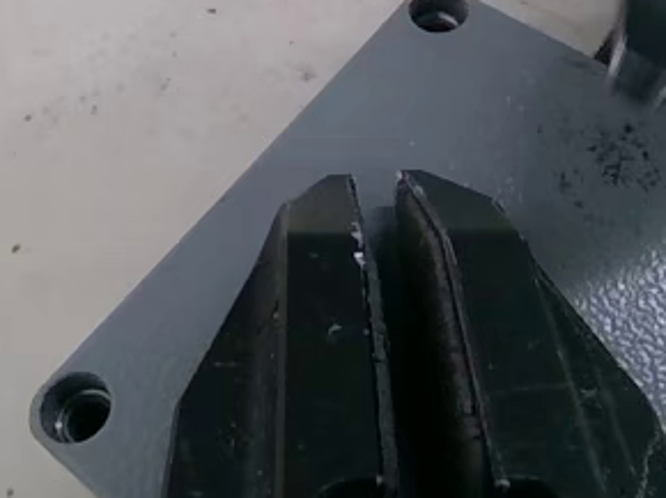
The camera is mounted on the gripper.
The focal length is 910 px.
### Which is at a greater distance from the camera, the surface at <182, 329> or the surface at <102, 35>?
Looks like the surface at <102, 35>.

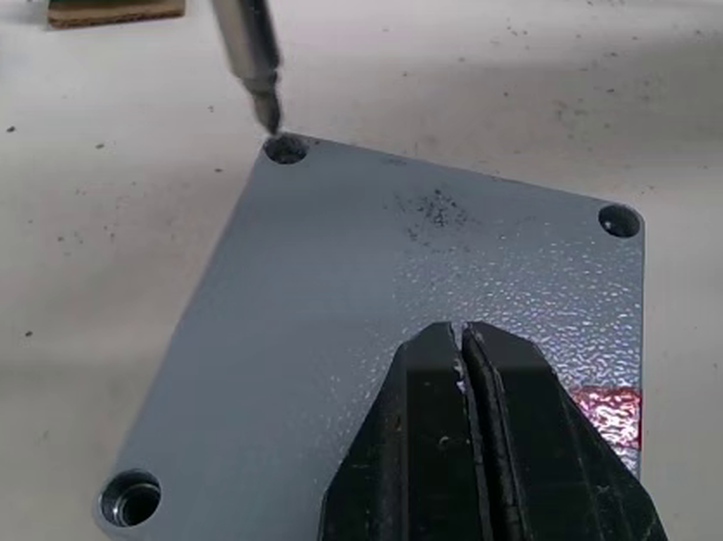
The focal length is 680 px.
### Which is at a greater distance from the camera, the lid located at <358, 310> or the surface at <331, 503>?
Looks like the lid located at <358, 310>.

